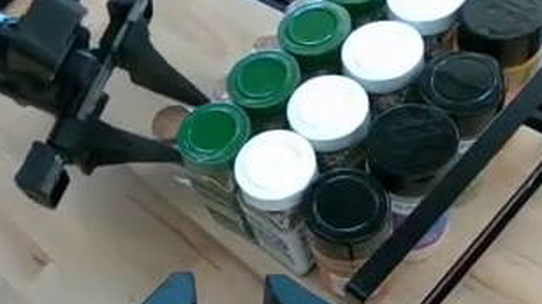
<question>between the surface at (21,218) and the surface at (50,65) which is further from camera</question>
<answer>The surface at (21,218).</answer>
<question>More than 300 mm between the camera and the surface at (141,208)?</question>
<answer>Yes.</answer>
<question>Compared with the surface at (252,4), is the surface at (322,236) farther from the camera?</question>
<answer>No.</answer>
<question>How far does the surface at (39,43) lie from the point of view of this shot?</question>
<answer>Roughly 335 mm.</answer>
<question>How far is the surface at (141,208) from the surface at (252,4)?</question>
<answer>Roughly 218 mm.</answer>
